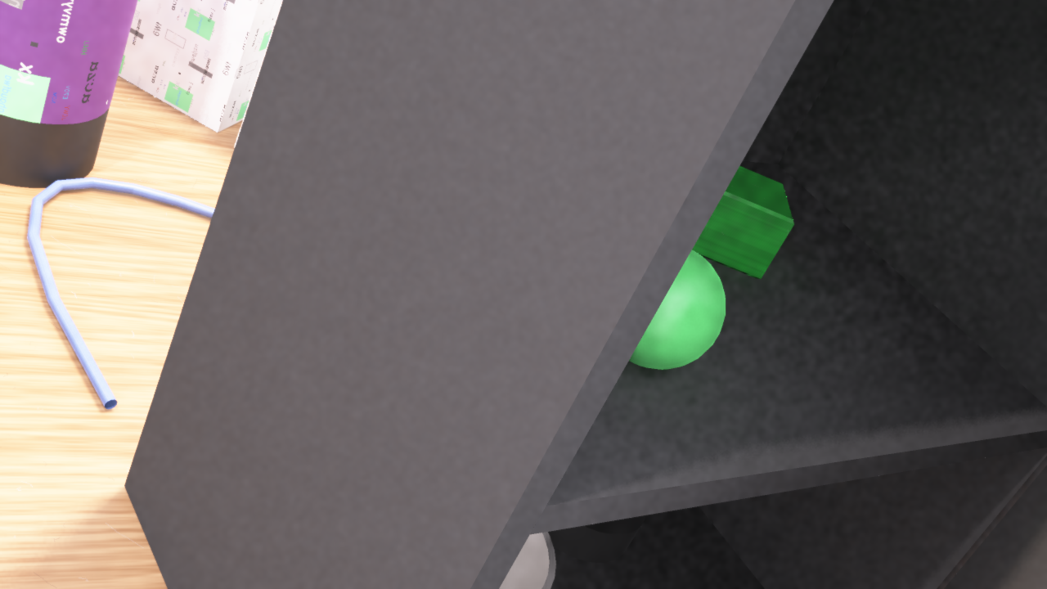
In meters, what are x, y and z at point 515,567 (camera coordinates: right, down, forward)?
(-0.003, 0.115, 0.521)

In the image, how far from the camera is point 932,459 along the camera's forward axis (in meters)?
0.43

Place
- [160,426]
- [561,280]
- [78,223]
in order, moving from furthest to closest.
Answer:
[78,223]
[160,426]
[561,280]

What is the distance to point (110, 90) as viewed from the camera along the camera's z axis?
0.66m

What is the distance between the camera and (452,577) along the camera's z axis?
331mm

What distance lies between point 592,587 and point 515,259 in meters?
0.29

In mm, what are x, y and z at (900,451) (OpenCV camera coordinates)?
(127, 53, 417)

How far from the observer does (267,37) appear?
2.528ft

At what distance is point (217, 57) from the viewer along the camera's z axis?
75.7cm

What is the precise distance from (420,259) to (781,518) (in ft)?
1.06

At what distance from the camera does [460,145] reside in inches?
12.85

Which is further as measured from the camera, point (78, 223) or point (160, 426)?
point (78, 223)

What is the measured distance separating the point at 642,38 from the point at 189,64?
1.807 feet

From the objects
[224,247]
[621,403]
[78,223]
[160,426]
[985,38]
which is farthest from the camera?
[78,223]

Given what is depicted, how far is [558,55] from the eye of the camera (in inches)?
11.63

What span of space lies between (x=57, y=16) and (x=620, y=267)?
425 millimetres

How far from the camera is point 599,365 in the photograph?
0.944 ft

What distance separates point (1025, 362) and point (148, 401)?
0.38m

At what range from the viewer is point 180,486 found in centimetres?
46.6

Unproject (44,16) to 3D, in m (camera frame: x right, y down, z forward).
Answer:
(-0.231, -0.134, 0.598)

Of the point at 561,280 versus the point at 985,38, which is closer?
the point at 561,280

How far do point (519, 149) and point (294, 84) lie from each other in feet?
0.39

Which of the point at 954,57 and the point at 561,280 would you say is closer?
the point at 561,280
